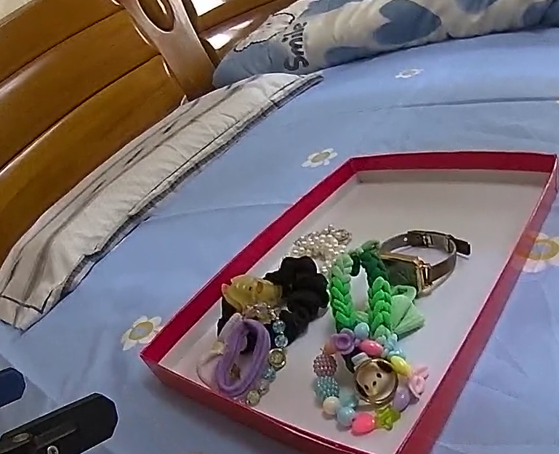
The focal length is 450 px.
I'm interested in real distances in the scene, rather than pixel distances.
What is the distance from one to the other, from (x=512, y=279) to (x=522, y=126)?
0.898 ft

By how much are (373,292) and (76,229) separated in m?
0.55

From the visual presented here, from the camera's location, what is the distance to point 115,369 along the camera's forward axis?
0.35 metres

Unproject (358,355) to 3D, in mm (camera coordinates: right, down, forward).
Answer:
(40, 66, 221)

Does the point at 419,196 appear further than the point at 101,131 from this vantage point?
No

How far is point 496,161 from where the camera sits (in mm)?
351

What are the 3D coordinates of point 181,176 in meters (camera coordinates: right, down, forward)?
(-0.169, -0.089, 0.752)

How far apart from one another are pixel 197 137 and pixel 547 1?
2.380 feet

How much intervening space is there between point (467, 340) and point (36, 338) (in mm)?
524

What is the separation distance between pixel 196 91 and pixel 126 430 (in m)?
1.11

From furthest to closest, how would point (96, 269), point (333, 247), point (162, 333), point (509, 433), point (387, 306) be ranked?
1. point (96, 269)
2. point (333, 247)
3. point (162, 333)
4. point (387, 306)
5. point (509, 433)

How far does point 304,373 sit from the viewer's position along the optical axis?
0.834 ft

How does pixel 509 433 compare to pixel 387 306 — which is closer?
pixel 509 433

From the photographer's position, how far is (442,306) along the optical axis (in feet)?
0.82

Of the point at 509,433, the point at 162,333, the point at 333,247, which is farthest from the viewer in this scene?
the point at 333,247

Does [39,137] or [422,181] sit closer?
[422,181]

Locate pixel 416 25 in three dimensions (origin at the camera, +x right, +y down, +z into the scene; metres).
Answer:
(0.264, -0.458, 0.890)

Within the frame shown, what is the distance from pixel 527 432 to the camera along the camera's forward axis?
0.515 ft

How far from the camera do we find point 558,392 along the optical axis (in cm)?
16.7

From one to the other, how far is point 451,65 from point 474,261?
0.55 m

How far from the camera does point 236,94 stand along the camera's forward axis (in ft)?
2.95

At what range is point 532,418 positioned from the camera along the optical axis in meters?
0.16

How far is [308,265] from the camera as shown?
1.006 ft
